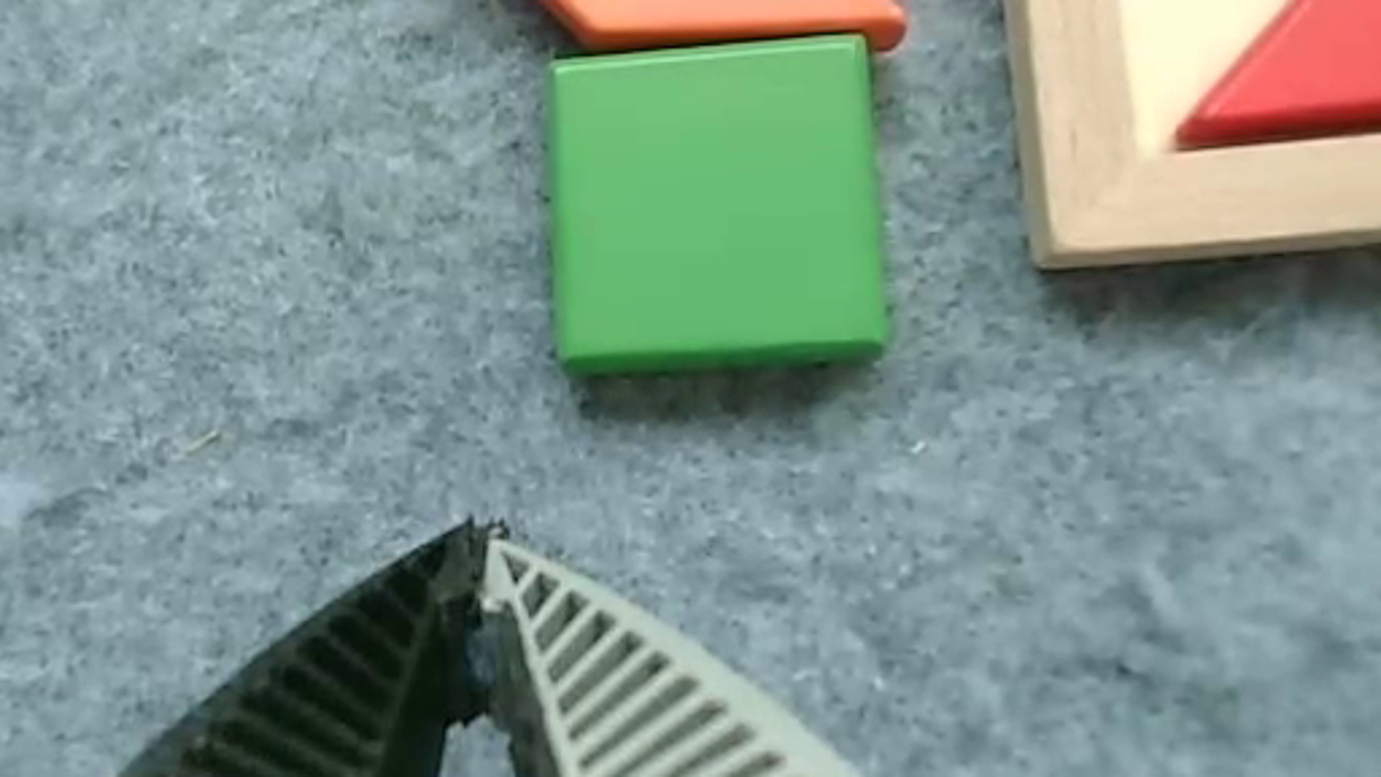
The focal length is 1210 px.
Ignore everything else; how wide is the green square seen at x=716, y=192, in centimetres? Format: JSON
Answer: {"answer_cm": 3.4}
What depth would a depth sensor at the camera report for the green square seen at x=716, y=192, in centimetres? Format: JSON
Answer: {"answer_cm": 13.0}
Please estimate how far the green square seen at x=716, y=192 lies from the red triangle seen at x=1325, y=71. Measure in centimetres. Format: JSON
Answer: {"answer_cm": 6.2}
